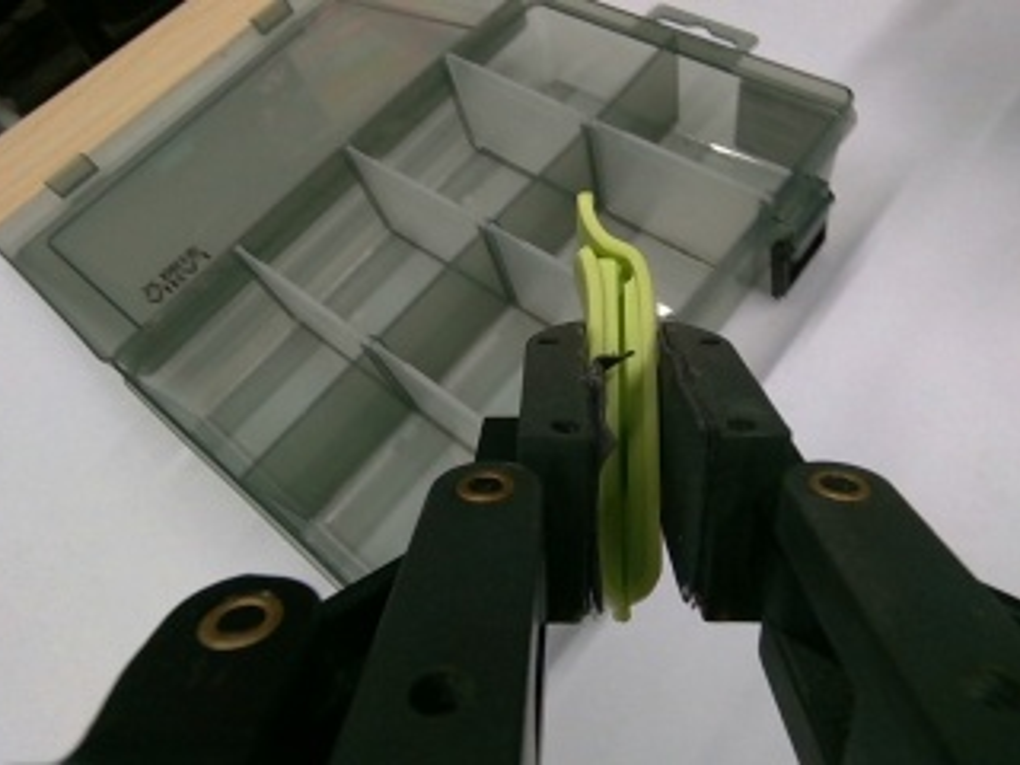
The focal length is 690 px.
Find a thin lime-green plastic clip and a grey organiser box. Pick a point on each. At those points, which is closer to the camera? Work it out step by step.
Thin lime-green plastic clip: pixel (613, 262), depth: about 9.7 cm
Grey organiser box: pixel (301, 250), depth: about 23.6 cm
Comparison: 9.7 < 23.6
Answer: thin lime-green plastic clip
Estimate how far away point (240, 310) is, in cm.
25.4
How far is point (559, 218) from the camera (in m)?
0.230
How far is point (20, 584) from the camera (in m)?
0.217
